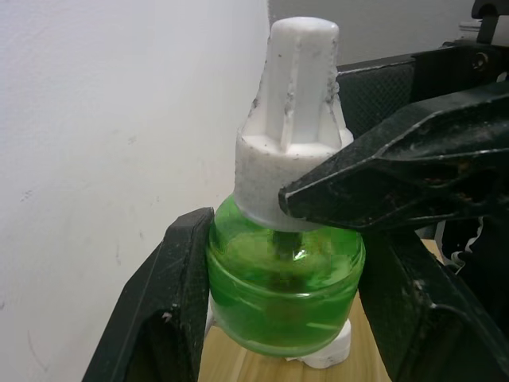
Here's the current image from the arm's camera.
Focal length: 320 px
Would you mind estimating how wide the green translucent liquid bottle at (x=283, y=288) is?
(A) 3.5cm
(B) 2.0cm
A
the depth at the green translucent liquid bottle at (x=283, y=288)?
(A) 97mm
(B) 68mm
B
